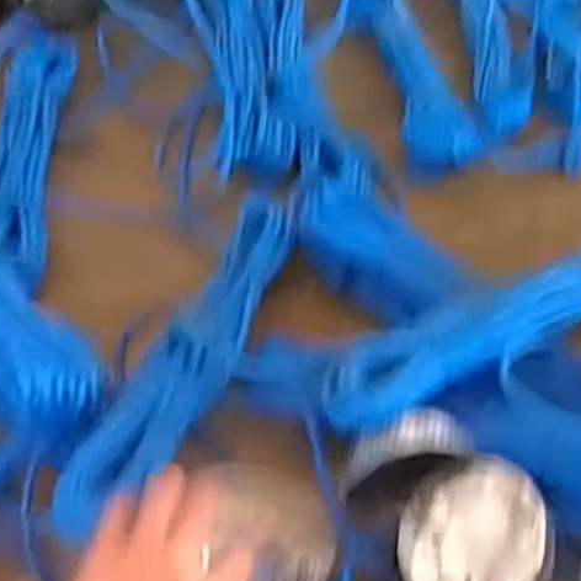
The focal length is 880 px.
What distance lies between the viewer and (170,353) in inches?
28.43

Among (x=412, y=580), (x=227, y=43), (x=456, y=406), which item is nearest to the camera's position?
(x=412, y=580)

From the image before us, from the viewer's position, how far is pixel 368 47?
40.30 inches

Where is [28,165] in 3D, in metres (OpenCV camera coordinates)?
(-0.263, -0.127, 0.908)

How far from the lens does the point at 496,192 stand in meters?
0.908

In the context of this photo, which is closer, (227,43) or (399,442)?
(399,442)

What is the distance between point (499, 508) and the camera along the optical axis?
0.600 metres

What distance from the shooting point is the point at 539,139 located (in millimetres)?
955

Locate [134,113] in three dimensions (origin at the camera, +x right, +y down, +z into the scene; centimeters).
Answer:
(-17.7, -20.3, 101.6)

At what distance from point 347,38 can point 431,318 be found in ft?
1.445

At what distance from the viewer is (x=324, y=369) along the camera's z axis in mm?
665

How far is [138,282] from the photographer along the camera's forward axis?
891 mm

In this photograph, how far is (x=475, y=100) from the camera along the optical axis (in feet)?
3.190

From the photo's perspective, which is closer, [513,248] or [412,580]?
[412,580]

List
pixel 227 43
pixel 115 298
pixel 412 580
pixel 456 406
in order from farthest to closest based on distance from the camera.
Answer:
1. pixel 227 43
2. pixel 115 298
3. pixel 456 406
4. pixel 412 580

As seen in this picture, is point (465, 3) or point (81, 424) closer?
point (81, 424)

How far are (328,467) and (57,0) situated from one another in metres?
0.732

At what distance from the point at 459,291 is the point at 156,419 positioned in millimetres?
276

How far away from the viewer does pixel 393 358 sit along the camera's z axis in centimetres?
64.6

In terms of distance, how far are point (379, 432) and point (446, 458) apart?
0.053 meters

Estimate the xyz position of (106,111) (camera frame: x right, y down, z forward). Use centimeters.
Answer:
(-20.7, -20.3, 100.8)

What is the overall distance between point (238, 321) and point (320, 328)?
15.5 centimetres

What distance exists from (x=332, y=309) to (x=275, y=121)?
0.211 m
